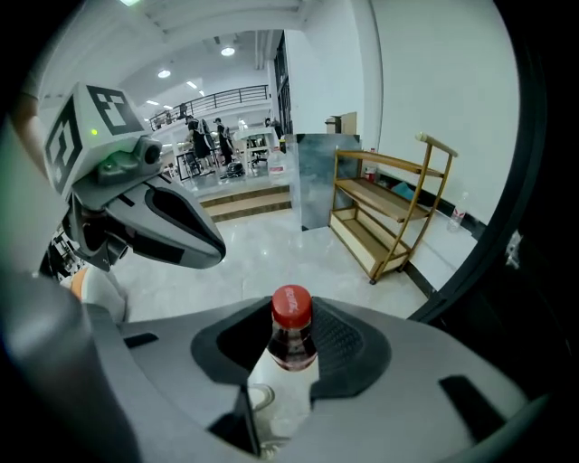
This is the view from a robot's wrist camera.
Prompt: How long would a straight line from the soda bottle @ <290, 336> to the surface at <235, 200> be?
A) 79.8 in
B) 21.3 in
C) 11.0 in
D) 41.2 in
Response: A) 79.8 in

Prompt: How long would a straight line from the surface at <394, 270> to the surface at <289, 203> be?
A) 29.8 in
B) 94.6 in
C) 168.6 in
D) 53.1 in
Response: D) 53.1 in

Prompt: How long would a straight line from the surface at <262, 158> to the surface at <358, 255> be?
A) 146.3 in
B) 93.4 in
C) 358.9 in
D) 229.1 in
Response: A) 146.3 in

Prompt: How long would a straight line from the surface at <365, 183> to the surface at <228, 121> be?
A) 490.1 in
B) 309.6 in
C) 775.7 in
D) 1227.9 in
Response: B) 309.6 in

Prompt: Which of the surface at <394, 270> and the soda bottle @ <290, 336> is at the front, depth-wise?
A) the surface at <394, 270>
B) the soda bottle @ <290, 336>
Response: B) the soda bottle @ <290, 336>

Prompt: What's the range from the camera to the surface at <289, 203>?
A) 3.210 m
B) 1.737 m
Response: B) 1.737 m

